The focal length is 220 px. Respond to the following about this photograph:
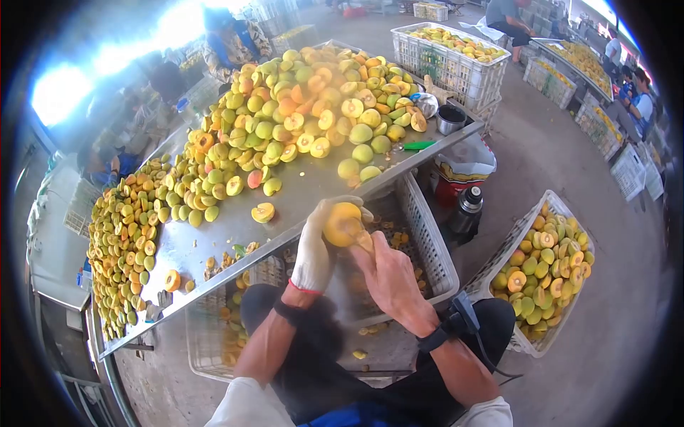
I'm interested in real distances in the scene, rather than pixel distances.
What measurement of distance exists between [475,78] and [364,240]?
0.880m

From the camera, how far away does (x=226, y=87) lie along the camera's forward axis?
41.72 inches

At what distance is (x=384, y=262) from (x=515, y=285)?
1.698 ft

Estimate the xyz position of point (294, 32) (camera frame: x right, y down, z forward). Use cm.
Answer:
(-81.7, -275.3, 237.3)

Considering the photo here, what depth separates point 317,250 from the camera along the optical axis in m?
0.289

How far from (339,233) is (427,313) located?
0.574 ft

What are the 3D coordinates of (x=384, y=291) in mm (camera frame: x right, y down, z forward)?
(50, 106, 287)

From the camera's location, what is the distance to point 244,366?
0.969ft

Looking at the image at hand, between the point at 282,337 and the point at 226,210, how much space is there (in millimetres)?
487

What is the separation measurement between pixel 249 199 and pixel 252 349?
18.39 inches

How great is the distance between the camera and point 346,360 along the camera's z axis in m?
0.722

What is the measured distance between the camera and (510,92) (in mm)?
1269

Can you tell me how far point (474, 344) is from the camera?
0.823ft

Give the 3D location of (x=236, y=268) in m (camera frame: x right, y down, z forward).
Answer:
(-0.275, 0.130, 0.474)

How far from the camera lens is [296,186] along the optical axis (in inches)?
24.20

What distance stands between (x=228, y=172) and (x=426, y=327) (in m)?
0.732

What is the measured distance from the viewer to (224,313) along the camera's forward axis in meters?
0.845

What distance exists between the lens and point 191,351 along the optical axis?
0.566 m
